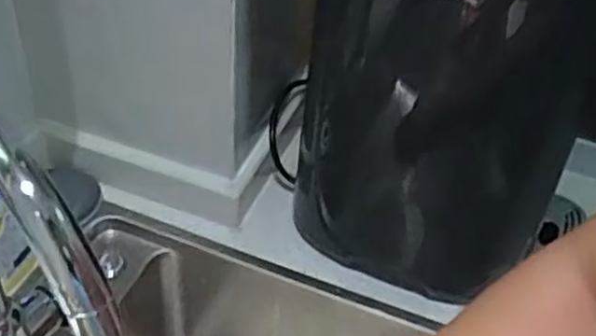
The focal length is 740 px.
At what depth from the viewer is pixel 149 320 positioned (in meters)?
0.849

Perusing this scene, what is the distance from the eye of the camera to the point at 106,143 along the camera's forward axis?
0.755m

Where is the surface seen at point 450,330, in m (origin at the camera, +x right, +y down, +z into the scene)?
(0.095, 0.101, 0.463)

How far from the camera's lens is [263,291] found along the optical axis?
751 millimetres

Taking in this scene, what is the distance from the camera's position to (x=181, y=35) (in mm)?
715

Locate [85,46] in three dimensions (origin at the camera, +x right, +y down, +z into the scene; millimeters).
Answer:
(-206, -119, 724)

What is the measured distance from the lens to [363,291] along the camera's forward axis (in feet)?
2.293

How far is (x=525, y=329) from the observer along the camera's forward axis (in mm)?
432

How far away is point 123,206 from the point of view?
76.8 cm

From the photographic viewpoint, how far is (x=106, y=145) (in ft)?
2.481

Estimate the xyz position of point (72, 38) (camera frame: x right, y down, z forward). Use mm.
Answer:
(-217, -125, 720)

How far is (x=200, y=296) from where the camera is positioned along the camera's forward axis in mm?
778
